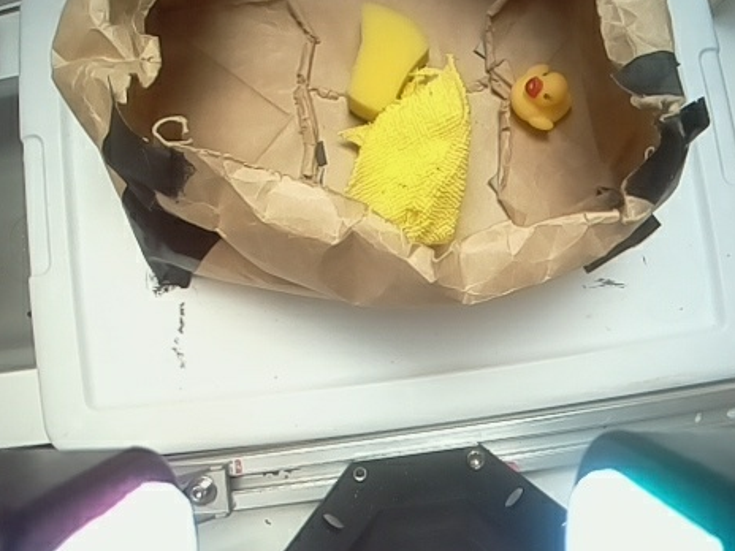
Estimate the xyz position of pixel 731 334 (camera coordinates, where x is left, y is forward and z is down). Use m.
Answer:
(-0.202, 0.280, 0.033)

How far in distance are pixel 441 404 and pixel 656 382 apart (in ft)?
0.391

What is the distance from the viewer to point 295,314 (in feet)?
0.940

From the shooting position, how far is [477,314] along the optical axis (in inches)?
11.18

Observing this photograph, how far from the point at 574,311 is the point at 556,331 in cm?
1.5

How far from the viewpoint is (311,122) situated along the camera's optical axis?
0.980 feet

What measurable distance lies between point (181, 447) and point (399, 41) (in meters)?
0.248

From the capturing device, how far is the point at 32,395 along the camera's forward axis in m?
0.290

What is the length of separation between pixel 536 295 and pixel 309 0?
215 mm

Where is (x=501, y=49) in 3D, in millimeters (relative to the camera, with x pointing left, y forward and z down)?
(-78, 304, -131)

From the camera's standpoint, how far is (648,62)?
0.192 meters

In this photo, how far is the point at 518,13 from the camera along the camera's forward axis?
0.305 metres

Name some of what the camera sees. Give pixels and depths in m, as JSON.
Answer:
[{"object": "green sponge", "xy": [385, 59], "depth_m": 0.277}, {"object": "cloth", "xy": [420, 154], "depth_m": 0.251}]

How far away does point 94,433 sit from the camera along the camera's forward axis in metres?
0.282

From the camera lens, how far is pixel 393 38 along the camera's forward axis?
0.277 meters
